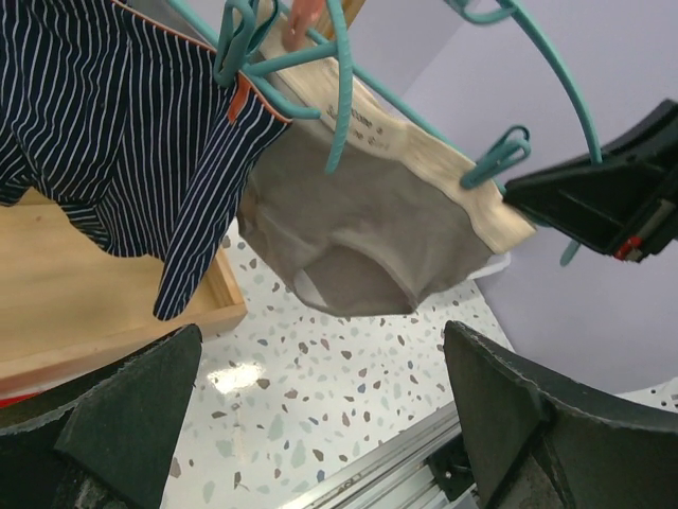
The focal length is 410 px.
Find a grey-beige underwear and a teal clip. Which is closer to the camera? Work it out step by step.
Grey-beige underwear: at (371, 234), depth ≈ 36.0 cm
Teal clip: at (497, 159), depth ≈ 29.5 cm
Compare the depths: 29.5 < 36.0
Closer to the camera: teal clip
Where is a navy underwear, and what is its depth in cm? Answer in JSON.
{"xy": [107, 127], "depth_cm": 27.3}
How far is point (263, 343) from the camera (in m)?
0.586
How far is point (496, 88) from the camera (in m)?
0.900
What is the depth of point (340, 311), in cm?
41.2
